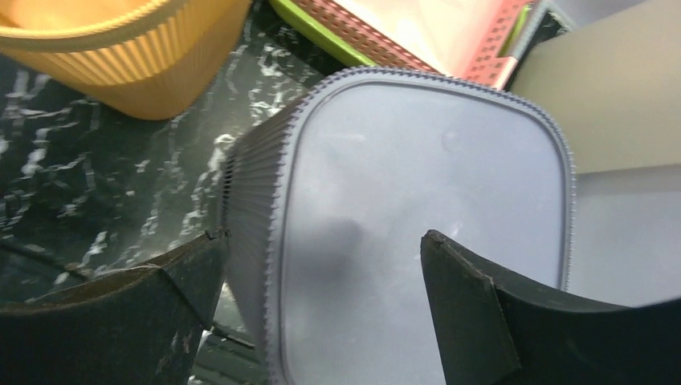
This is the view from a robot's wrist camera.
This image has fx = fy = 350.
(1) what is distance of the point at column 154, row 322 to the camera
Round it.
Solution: Looks like 9 cm.
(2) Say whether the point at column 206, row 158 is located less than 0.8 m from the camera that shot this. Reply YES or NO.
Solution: YES
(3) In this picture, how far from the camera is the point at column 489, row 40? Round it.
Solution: Roughly 47 cm from the viewpoint.
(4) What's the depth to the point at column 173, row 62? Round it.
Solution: 23 cm or so.
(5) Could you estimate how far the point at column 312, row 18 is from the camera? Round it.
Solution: The depth is 39 cm.
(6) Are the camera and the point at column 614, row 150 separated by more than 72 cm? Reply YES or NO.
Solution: NO
